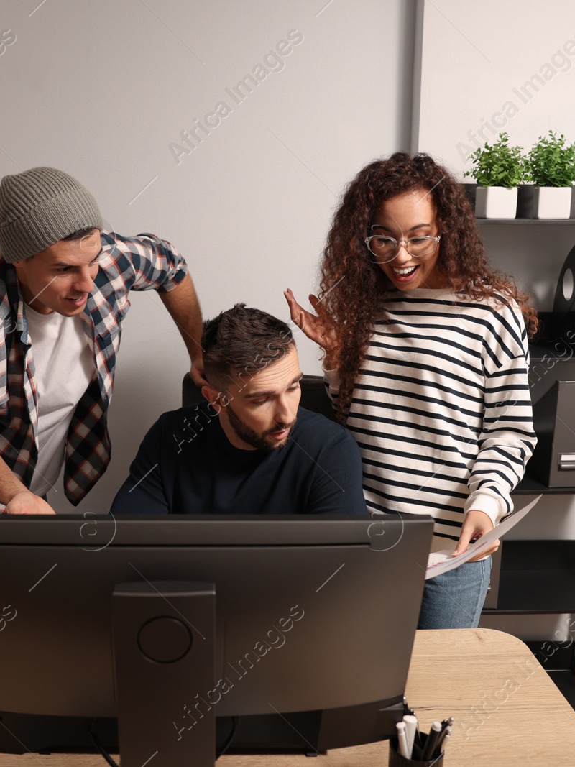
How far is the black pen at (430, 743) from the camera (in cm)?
97.2
